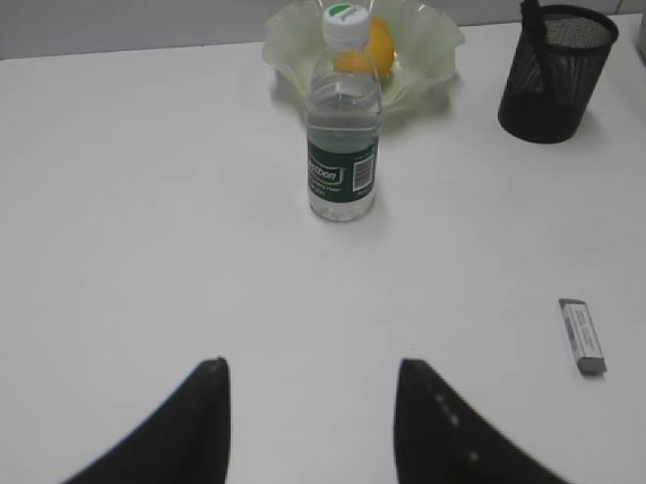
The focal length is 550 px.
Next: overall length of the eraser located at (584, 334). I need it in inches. 2.3 inches
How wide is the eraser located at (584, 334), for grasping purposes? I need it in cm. 1.9 centimeters
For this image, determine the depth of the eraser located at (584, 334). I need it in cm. 39.3 centimeters
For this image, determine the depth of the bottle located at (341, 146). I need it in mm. 421 millimeters
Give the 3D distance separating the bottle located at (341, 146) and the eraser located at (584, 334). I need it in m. 0.219 meters
